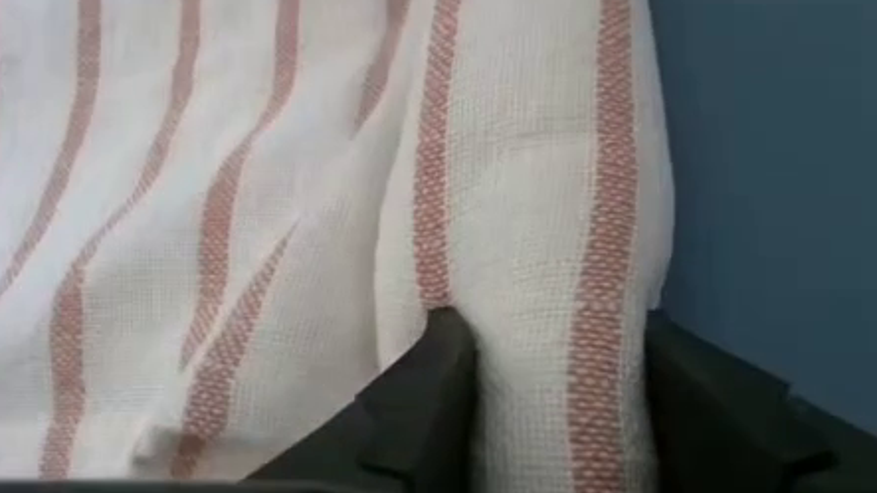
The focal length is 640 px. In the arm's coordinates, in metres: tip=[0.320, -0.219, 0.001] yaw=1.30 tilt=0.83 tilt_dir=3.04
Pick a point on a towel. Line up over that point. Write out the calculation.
Towel: at (264, 137)
Going straight down, the gripper lands at: (545, 353)
Offset right in the image ≈ -0.071 m
Offset up in the image ≈ 0.063 m
Image right, in the arm's axes = (cos(yaw), sin(yaw)) = (cos(1.30), sin(1.30)) = (0.267, 0.964)
Image up, in the arm's axes = (-sin(yaw), cos(yaw)) = (-0.964, 0.267)
Move = offset right * image right + offset up * image up = -0.071 * (0.267, 0.964) + 0.063 * (-0.964, 0.267) = (-0.080, -0.052) m
New position = tip + move = (0.320, -0.219) + (-0.080, -0.052) = (0.240, -0.271) m
Distance to move = sqrt((-0.080)^2 + (-0.052)^2) = 0.095 m
Lined up to begin with (within 0.02 m)? 0.095 >= 0.02, so no
